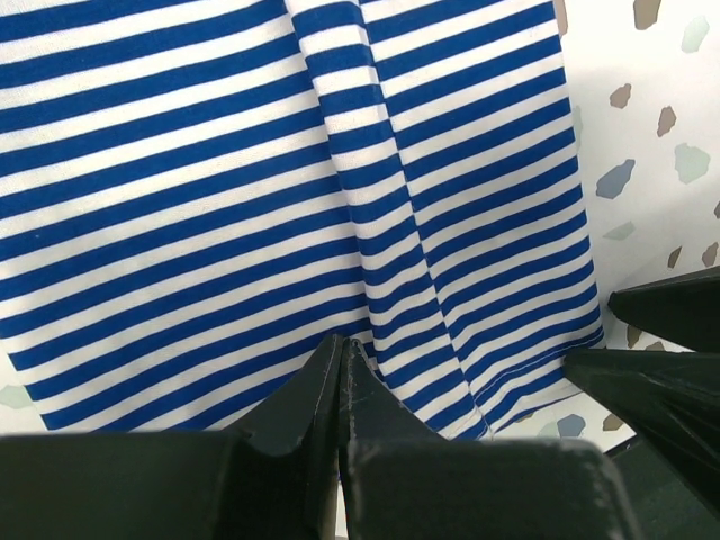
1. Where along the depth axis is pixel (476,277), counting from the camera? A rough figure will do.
15 centimeters.
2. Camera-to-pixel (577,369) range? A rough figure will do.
16 centimeters.
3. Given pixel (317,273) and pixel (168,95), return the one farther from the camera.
Pixel (317,273).
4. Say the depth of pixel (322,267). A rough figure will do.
14 centimeters.
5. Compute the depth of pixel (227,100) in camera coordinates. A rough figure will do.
13 centimeters.
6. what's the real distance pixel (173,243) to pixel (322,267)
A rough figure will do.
5 centimeters.
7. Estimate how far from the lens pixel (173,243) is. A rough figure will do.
13 centimeters.
